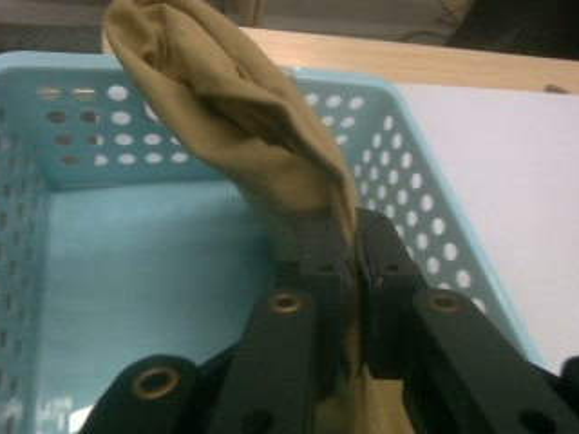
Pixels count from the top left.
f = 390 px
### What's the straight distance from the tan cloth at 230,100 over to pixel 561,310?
30.5 cm.

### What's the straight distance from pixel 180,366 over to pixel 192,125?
6.4 cm.

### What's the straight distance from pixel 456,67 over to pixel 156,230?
42.0 cm.

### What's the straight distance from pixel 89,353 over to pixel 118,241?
6.2 cm.

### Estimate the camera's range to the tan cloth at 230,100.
10.0 cm.

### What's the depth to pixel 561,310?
28.6 cm.

